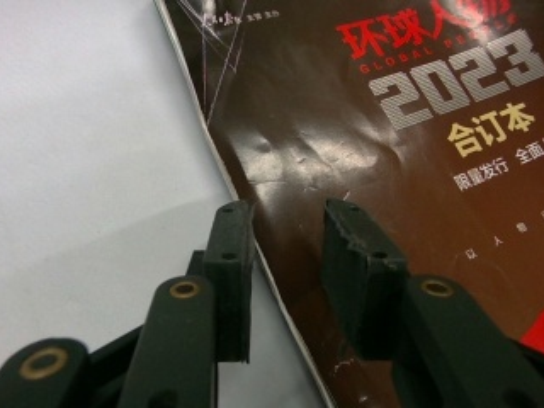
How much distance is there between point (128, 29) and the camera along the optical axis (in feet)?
0.425

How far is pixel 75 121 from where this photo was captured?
11.3 cm

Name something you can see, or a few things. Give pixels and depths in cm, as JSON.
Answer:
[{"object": "cover", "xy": [410, 128], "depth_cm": 14.2}]

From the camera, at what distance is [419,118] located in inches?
5.71

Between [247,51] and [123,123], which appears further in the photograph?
[247,51]

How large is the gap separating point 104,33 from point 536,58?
0.626 ft

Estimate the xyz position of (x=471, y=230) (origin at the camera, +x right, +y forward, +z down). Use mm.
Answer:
(64, 121, 9)

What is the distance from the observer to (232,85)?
122mm

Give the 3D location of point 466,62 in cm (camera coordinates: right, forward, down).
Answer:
(8.6, 16.6, -6.3)

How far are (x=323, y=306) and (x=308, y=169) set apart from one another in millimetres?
39

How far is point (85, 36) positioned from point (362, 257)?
118 millimetres

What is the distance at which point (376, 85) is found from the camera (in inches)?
5.81

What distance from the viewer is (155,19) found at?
0.441 ft

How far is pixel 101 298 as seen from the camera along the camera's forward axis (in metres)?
0.096

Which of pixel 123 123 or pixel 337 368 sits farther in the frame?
pixel 123 123

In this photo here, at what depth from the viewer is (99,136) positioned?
113mm

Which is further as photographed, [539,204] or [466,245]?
[539,204]

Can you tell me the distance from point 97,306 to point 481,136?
14.7 cm
